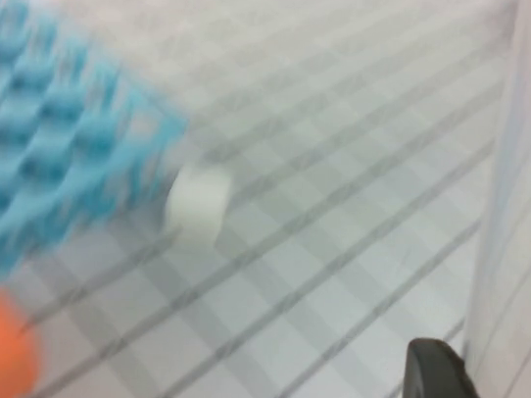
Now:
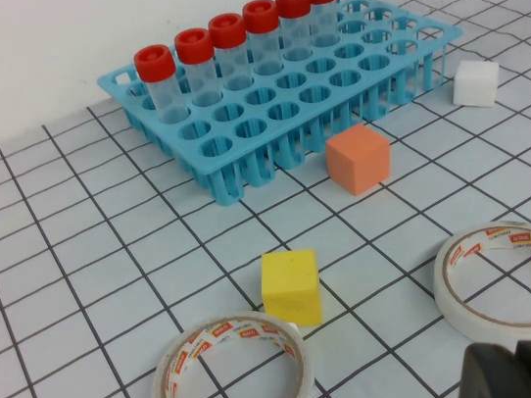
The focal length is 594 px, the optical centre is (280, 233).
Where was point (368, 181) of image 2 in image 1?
out of view
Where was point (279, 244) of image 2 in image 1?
out of view
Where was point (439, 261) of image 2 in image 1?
out of view
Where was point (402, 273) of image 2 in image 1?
out of view
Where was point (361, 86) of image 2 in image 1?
[10, 221]
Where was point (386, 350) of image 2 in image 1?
out of view
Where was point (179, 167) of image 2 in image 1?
out of view
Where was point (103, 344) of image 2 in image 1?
out of view
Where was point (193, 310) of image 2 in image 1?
out of view
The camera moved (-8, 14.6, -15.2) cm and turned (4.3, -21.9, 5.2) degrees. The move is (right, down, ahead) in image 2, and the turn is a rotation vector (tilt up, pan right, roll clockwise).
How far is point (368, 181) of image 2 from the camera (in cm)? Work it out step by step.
In image 1: out of view, so can't triangulate
Depth by eye ≈ 46.2 cm
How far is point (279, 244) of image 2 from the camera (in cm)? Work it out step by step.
In image 1: out of view, so can't triangulate
Depth by eye ≈ 43.5 cm
